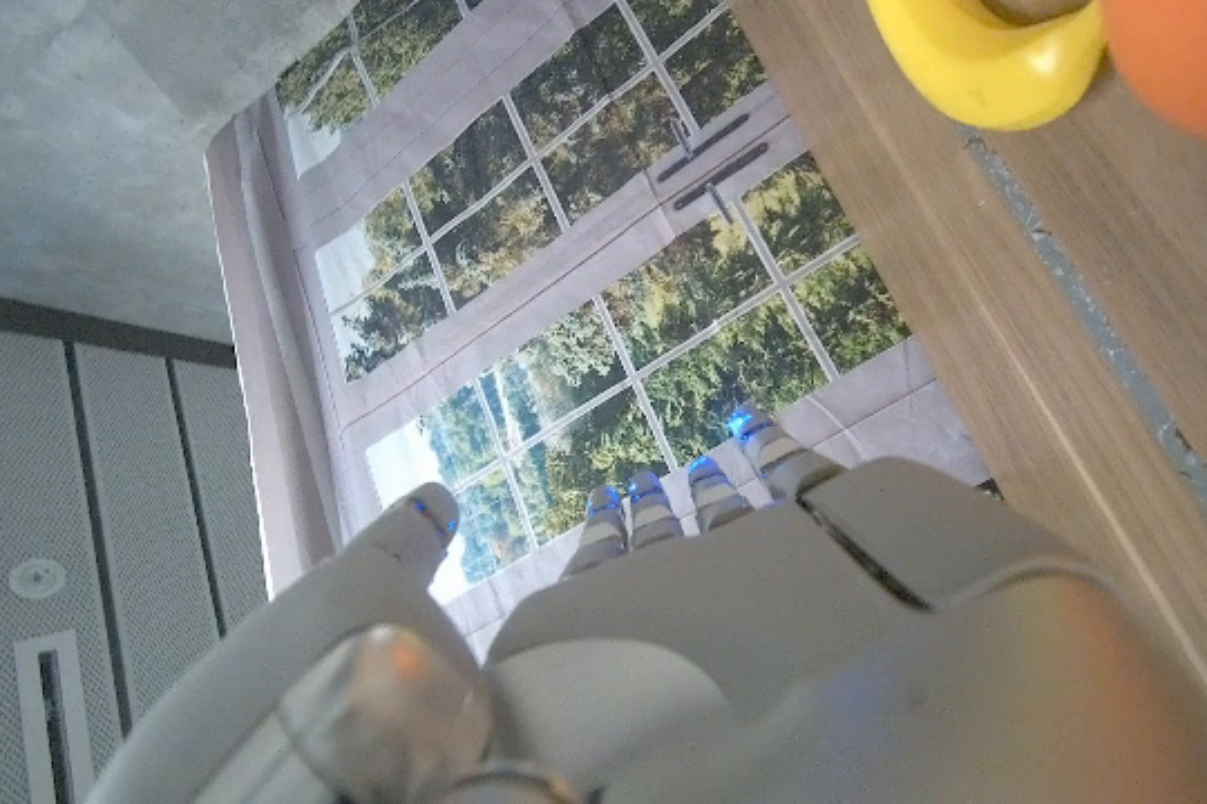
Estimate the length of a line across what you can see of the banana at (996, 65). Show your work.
True size ≈ 8.2 cm
Edges: (899, 65), (1100, 65)
Size in pixels = 1100 - 899 = 201 px
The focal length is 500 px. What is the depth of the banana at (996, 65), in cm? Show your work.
Distance from the camera = focal length · true size / size in pixels = 500 · 8.2 / 201 = 20.4 cm
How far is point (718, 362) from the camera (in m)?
0.58
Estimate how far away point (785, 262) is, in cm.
56.6
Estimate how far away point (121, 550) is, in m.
1.11
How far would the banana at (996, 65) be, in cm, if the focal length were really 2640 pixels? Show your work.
Distance from the camera = focal length · true size / size in pixels = 2640 · 8.2 / 201 = 107.7 cm
